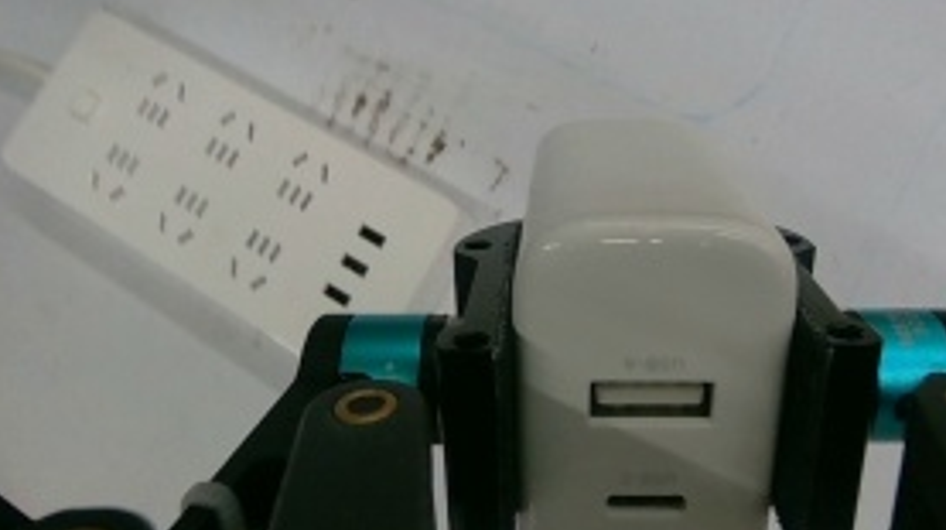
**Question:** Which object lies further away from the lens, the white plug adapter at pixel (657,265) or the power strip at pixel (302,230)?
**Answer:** power strip

